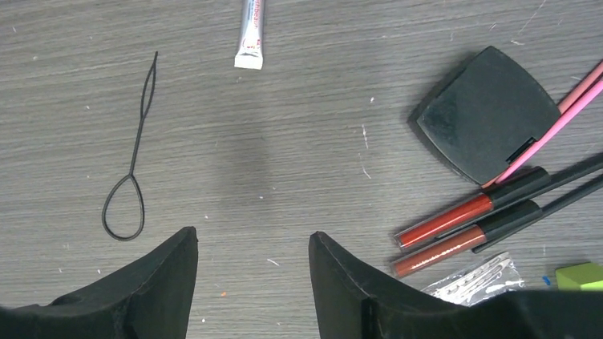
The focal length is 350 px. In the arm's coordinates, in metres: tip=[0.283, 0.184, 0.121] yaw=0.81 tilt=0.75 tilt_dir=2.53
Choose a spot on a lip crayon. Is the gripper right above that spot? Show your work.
Lip crayon: pixel (497, 224)
Where the gripper would land: (274, 201)
Offset right in the picture ≈ 0.152 m
Offset up in the picture ≈ -0.013 m
Picture right, in the arm's axes = (cos(yaw), sin(yaw)) = (cos(0.81), sin(0.81)) = (0.689, 0.724)
Picture up, in the arm's axes = (-sin(yaw), cos(yaw)) = (-0.724, 0.689)
Move = offset right × picture right + offset up × picture up = 0.152 × (0.689, 0.724) + (-0.013) × (-0.724, 0.689) = (0.114, 0.101) m
Target = tip + move = (0.283, 0.184) + (0.114, 0.101) = (0.397, 0.285) m
Distance to move = √(0.114² + 0.101²) = 0.152 m
Lined up (within 0.02 m)? 0.152 ≥ 0.02, so no
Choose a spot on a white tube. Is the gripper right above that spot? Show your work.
White tube: pixel (249, 50)
Where the gripper would land: (274, 201)
Offset right in the picture ≈ -0.016 m
Offset up in the picture ≈ 0.105 m
Picture right, in the arm's axes = (cos(yaw), sin(yaw)) = (cos(0.81), sin(0.81)) = (0.689, 0.724)
Picture up, in the arm's axes = (-sin(yaw), cos(yaw)) = (-0.724, 0.689)
Move = offset right × picture right + offset up × picture up = -0.016 × (0.689, 0.724) + 0.105 × (-0.724, 0.689) = (-0.087, 0.061) m
Target = tip + move = (0.283, 0.184) + (-0.087, 0.061) = (0.196, 0.245) m
Distance to move = √((-0.087)² + 0.061²) = 0.106 m
Lined up (within 0.02 m)? 0.106 ≥ 0.02, so no
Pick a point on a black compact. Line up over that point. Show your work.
Black compact: pixel (488, 111)
Where the gripper would land: (274, 201)
Offset right in the picture ≈ 0.134 m
Offset up in the picture ≈ 0.060 m
Picture right, in the arm's axes = (cos(yaw), sin(yaw)) = (cos(0.81), sin(0.81)) = (0.689, 0.724)
Picture up, in the arm's axes = (-sin(yaw), cos(yaw)) = (-0.724, 0.689)
Move = offset right × picture right + offset up × picture up = 0.134 × (0.689, 0.724) + 0.060 × (-0.724, 0.689) = (0.049, 0.138) m
Target = tip + move = (0.283, 0.184) + (0.049, 0.138) = (0.332, 0.322) m
Distance to move = √(0.049² + 0.138²) = 0.146 m
Lined up to begin with (within 0.02 m)? 0.146 ≥ 0.02, so no
